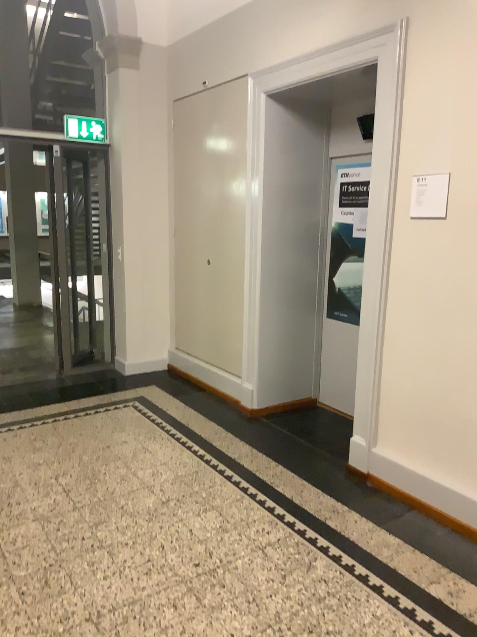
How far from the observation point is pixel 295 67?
10.9ft

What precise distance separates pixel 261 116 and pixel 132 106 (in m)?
1.50

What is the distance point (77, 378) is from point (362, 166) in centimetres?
304

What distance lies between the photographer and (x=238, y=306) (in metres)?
4.09

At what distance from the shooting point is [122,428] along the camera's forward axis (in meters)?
3.78

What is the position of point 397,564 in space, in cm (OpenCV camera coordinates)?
(71, 113, 235)

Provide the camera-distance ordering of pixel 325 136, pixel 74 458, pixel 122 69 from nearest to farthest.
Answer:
pixel 74 458 → pixel 325 136 → pixel 122 69

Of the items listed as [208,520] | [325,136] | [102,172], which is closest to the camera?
[208,520]

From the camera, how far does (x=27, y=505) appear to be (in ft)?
9.07

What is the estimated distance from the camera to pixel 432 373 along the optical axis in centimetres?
273

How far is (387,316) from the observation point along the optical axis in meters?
2.93

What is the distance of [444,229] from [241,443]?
1905 mm

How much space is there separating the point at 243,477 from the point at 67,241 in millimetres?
2888

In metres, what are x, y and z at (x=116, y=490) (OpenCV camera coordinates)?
(-0.67, 0.99, 2.92)

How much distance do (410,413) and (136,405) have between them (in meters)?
2.25

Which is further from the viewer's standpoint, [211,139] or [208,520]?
[211,139]

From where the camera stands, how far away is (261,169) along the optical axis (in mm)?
3773

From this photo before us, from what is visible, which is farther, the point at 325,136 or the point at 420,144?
the point at 325,136

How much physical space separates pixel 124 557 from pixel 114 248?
307cm

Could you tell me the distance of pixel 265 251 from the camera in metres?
3.87

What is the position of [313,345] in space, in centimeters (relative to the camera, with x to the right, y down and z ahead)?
(63, 28, 438)

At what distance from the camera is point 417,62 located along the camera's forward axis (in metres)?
2.64

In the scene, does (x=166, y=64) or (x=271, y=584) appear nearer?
(x=271, y=584)
